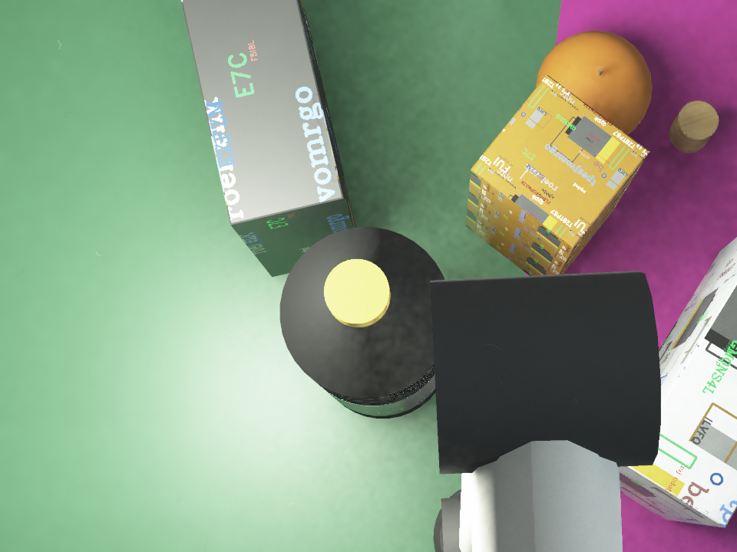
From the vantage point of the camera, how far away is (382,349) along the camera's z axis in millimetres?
719

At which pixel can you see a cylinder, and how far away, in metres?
[693,126], 0.959 metres

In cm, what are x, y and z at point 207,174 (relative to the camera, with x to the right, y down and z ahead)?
(-11.0, -6.9, 101.1)

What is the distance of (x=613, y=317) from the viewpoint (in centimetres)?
38.1

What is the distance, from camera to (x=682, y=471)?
29.93 inches

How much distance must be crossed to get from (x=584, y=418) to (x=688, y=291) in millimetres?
624

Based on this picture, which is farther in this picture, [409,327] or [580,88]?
[580,88]

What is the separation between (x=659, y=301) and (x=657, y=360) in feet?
2.028

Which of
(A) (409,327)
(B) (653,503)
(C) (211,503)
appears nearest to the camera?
(A) (409,327)

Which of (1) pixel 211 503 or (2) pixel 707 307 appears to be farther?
(1) pixel 211 503

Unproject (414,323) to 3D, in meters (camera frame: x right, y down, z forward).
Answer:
(0.023, 0.023, 0.726)

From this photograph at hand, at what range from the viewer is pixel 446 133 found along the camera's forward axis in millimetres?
1007

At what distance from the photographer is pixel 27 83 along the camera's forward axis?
40.42 inches

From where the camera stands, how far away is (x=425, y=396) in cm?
92.3

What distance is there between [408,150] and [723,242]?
22.0 cm

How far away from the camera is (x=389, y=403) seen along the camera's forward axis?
82.7cm

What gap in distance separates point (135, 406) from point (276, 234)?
204 millimetres

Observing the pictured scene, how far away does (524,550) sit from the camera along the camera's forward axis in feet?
1.264
